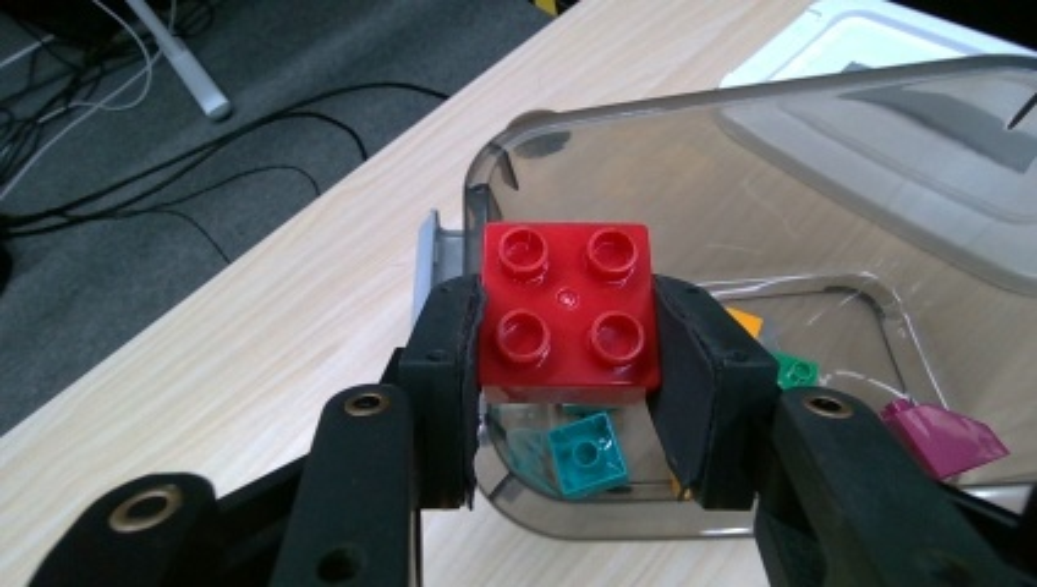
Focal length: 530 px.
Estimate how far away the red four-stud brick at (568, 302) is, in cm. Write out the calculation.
Real size ~ 3.6 cm
Edges: (568, 223), (568, 399)
Apparent size = 399 - 223 = 176 px
Distance from the camera = focal length * real size / apparent size = 530 * 3.6 / 176 = 10.8 cm
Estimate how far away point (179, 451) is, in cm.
31.6
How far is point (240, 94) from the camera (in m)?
1.502
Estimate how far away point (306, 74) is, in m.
1.499
